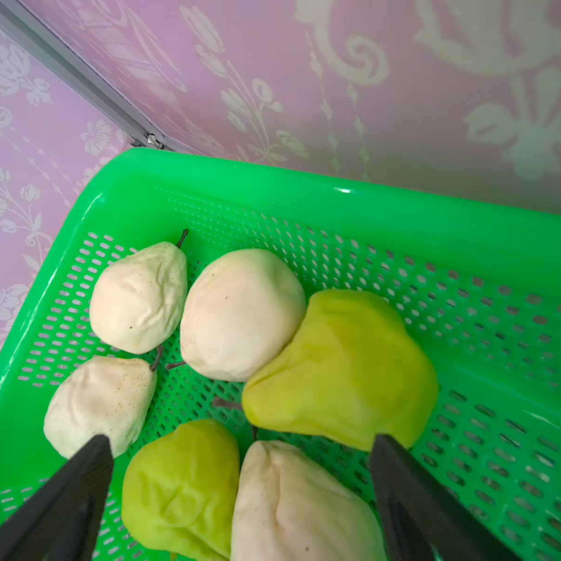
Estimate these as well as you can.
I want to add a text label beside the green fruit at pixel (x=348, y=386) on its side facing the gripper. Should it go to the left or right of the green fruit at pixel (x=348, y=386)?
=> left
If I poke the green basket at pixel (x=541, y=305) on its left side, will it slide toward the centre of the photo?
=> no
